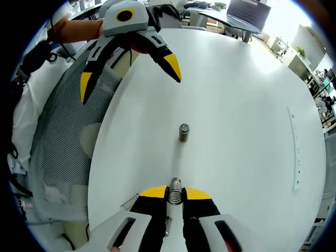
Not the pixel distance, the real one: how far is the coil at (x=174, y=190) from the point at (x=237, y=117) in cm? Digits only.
21.3
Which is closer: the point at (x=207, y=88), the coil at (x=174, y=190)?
coil at (x=174, y=190)
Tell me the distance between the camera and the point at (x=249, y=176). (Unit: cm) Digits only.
18.3
